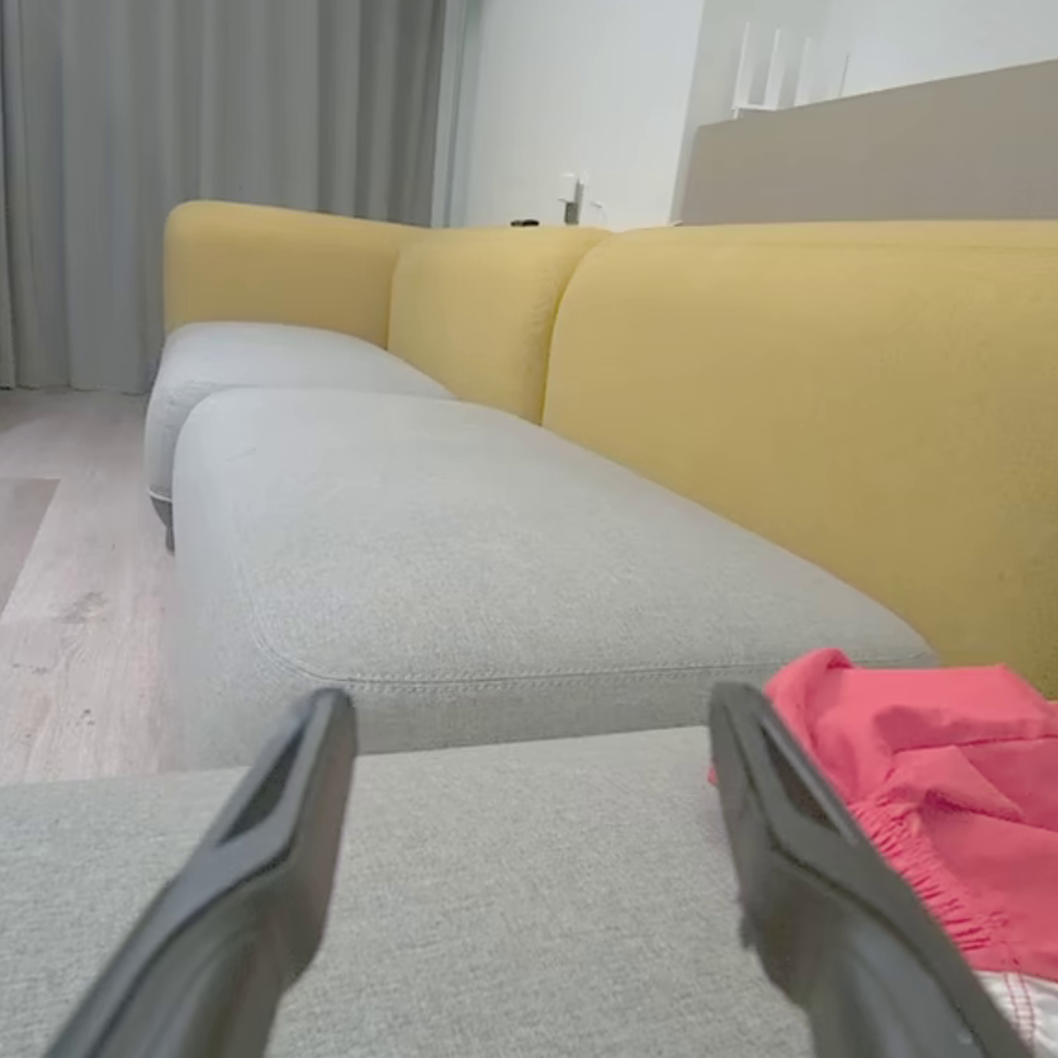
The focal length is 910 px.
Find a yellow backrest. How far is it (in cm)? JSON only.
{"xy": [1032, 414], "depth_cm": 71.1}
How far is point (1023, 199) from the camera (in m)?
1.07
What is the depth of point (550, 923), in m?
0.28
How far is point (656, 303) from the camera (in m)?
1.27
